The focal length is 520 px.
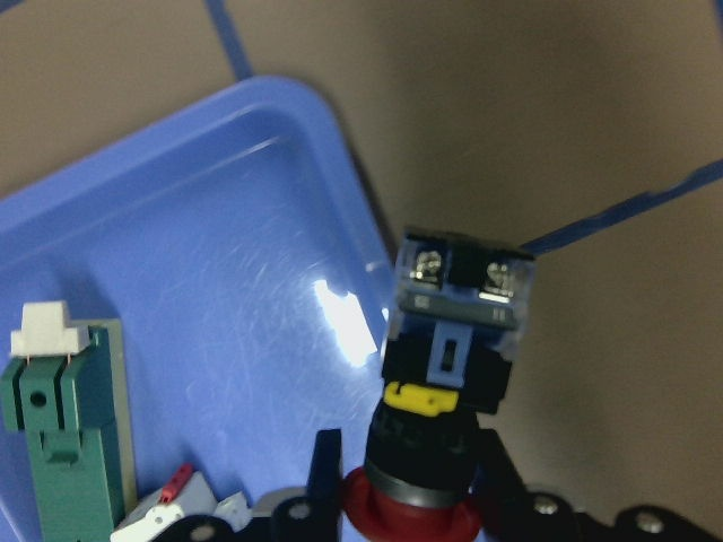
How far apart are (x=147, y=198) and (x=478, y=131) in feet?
0.61

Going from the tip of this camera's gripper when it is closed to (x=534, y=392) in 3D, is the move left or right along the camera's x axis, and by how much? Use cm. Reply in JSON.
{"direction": "right", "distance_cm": 8.5}

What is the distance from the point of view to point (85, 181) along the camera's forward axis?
0.26m

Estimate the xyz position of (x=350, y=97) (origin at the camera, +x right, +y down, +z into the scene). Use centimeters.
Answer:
(-0.7, -9.4, 28.0)

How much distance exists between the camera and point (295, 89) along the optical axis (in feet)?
0.83

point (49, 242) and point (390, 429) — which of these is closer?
point (390, 429)

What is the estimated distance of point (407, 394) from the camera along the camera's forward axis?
0.392 feet

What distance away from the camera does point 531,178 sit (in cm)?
28.3

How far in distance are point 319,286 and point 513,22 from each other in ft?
0.57

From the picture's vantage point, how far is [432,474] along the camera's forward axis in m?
0.12

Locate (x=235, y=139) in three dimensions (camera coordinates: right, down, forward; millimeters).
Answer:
(-67, -70, 274)

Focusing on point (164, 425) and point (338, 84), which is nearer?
point (338, 84)

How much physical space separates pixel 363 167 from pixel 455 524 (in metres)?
0.21

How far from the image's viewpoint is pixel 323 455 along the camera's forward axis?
13.2 centimetres

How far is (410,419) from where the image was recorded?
12.2 cm

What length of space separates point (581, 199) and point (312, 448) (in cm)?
20.8

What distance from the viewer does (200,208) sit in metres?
0.29

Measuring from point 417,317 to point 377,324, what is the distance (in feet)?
0.59

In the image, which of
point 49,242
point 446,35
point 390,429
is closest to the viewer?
point 390,429

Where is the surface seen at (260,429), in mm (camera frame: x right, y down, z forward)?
(-62, 93, 309)

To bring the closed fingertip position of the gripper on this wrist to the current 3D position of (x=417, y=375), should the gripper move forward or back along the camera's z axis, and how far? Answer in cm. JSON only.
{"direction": "back", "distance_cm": 4.1}

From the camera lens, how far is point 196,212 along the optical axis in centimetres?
29.2

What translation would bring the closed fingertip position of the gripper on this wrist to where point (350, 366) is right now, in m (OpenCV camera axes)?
(-0.020, -0.004, 0.141)

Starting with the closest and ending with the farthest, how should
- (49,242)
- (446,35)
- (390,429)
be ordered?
(390,429) → (446,35) → (49,242)

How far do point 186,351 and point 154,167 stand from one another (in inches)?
4.17

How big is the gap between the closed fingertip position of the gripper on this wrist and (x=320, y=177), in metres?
0.16
